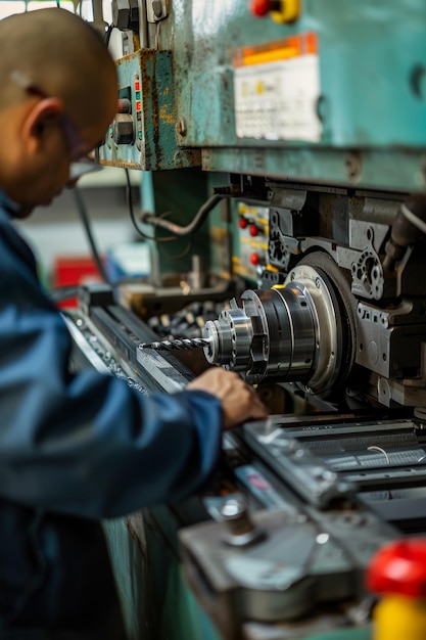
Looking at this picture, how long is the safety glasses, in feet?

0.5 feet.

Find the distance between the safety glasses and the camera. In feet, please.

5.1 feet.

